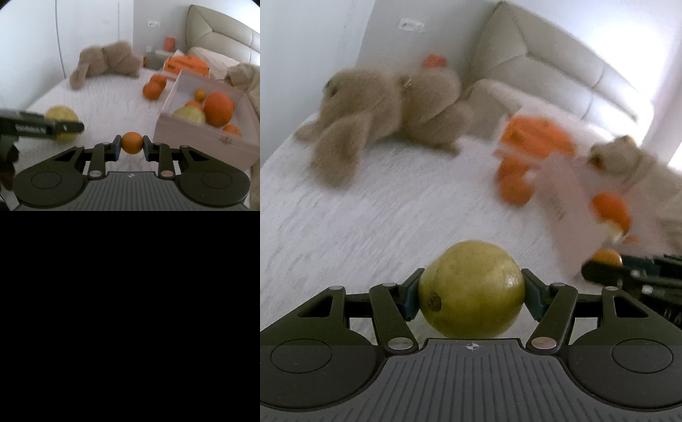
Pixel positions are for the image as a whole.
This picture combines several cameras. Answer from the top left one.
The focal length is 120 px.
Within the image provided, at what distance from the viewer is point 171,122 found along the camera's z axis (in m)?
0.153

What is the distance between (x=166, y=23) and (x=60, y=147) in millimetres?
1697

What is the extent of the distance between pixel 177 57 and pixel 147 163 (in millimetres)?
340

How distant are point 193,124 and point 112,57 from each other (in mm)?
305

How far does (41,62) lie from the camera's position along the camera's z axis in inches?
17.85

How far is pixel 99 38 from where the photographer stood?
2.765 feet

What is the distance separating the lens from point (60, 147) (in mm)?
179

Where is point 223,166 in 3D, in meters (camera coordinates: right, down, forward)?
(0.056, 0.034, 0.051)

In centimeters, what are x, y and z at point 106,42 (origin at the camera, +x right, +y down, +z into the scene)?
(-22.1, -60.8, 96.9)

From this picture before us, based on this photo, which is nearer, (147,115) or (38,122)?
(38,122)

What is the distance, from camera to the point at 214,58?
0.689m

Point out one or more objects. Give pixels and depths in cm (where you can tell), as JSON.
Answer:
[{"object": "orange box", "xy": [185, 65], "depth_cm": 33.4}, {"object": "nightstand", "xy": [156, 58]}, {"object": "pale green fruit", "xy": [190, 116], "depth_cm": 16.4}, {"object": "pillow", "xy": [212, 58], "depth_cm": 67.2}, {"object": "tan plush rabbit", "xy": [107, 61], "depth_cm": 35.5}, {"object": "white box", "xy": [203, 139], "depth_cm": 14.0}]

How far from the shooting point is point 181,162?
75 mm

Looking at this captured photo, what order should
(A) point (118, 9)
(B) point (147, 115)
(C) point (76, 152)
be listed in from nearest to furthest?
(C) point (76, 152) < (B) point (147, 115) < (A) point (118, 9)

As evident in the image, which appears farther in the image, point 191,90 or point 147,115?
point 191,90

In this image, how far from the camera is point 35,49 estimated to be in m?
0.386

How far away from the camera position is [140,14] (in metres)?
1.268

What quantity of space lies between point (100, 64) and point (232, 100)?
0.401 meters
